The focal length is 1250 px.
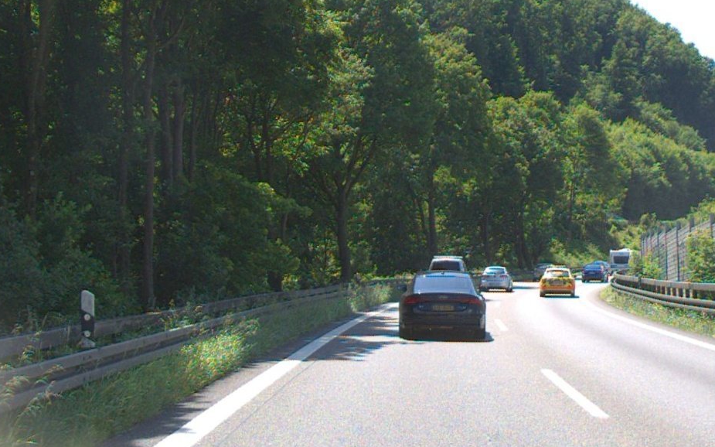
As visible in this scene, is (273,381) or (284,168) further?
(284,168)

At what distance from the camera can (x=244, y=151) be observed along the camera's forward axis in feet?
177

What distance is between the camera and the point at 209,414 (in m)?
12.8

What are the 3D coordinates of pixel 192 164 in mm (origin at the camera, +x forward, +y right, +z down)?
(41346, -5400, -1847)

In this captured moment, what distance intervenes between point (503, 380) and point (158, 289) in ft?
51.3

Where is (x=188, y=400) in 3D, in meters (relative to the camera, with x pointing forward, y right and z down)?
(14.09, -1.89, 1.89)

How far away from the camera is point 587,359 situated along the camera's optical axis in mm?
20764

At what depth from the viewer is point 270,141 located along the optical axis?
49.4 m

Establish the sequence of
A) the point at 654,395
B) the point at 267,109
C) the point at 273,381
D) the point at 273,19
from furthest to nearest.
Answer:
the point at 267,109
the point at 273,19
the point at 273,381
the point at 654,395

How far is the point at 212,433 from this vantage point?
11402 millimetres

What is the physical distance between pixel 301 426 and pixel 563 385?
5.38 metres

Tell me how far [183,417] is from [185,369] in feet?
8.65

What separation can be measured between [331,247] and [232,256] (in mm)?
33567

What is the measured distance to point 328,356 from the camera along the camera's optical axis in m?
20.9

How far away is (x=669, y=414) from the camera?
13.1 metres

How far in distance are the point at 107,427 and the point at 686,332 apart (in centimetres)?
2032

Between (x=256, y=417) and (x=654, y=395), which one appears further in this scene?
(x=654, y=395)

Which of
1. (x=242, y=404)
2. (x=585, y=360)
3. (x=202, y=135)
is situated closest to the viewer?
(x=242, y=404)

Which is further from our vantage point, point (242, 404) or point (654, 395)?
point (654, 395)

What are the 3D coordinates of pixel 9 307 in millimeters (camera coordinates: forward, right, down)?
(15670, -4291, 996)

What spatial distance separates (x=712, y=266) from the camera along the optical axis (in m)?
35.6

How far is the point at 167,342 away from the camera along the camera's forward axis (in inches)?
639

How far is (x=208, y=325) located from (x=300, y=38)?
23719mm
